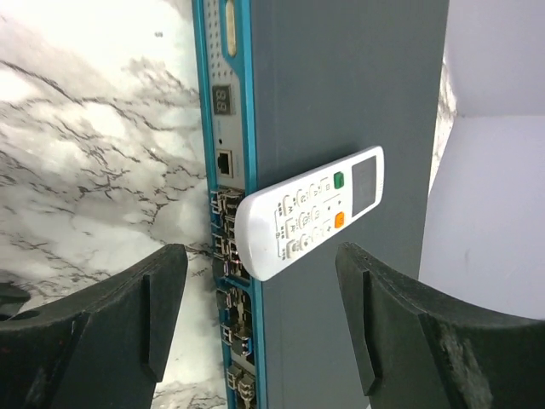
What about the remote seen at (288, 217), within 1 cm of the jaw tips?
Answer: nope
